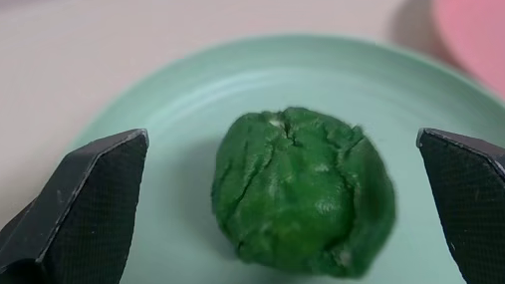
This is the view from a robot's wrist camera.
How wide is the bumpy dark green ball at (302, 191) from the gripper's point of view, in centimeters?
5.9 cm
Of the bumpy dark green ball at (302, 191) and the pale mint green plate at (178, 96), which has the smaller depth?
The bumpy dark green ball
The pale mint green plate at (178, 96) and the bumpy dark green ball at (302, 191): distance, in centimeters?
10.0 cm
